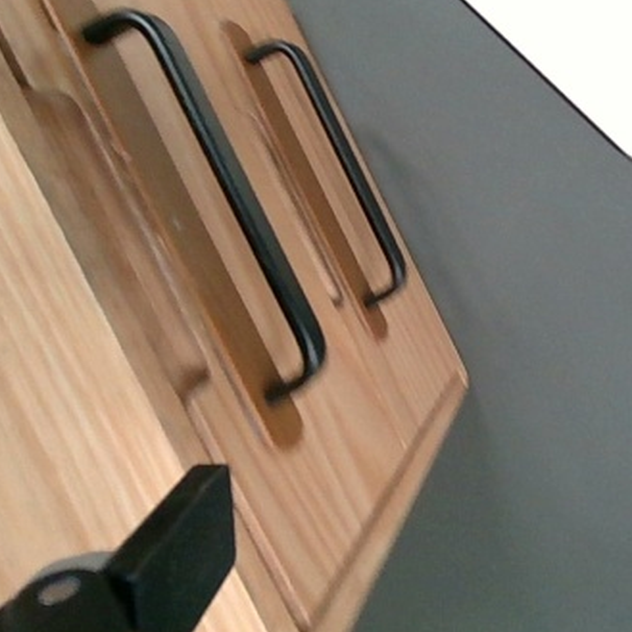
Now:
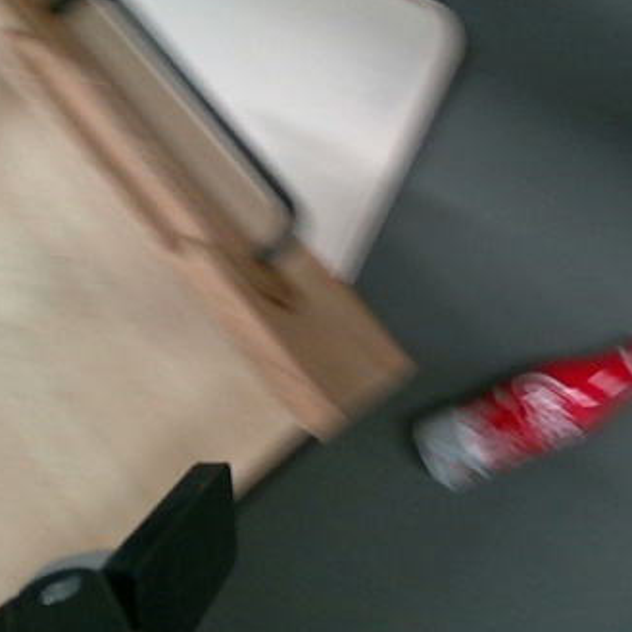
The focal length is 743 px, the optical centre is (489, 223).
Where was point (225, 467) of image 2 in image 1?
on the gripper
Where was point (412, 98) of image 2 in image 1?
out of view
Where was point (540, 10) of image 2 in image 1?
out of view
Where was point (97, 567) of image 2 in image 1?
on the gripper
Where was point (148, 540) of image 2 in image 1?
on the gripper
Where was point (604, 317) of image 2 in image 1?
out of view
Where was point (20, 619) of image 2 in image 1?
on the gripper
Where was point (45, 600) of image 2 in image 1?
on the gripper
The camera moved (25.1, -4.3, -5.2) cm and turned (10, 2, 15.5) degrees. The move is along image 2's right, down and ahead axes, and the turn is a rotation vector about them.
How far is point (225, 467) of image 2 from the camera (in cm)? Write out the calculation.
Match in image 1: it moves with the camera, so can't triangulate
Depth ≈ 13.8 cm
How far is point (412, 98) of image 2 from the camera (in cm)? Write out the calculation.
Match in image 1: out of view, so can't triangulate
Depth ≈ 59.3 cm
